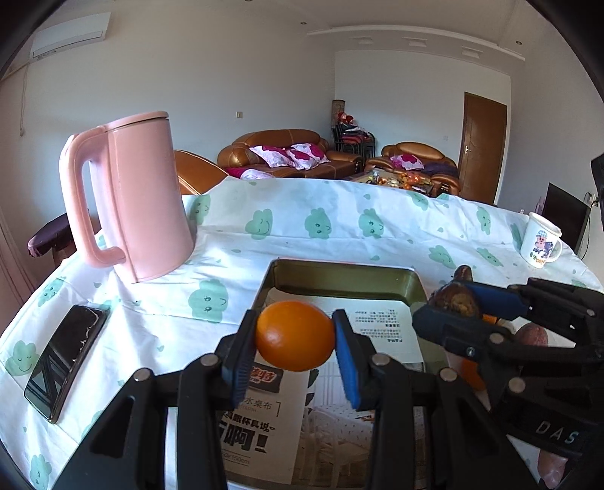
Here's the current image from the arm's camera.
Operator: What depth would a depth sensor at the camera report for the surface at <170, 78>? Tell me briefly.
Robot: Roughly 1.52 meters from the viewpoint.
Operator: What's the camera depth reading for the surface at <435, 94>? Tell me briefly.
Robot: Looks like 2.77 meters.
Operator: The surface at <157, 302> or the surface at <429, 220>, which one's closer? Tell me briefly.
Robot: The surface at <157, 302> is nearer.
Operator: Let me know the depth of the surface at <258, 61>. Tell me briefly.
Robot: It's 2.22 meters away.
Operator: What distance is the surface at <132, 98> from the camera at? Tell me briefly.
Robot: That's 1.32 meters.
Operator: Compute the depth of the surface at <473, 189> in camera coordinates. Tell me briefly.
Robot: About 3.18 meters.
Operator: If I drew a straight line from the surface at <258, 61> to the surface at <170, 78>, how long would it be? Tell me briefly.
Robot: They're about 1.33 meters apart.
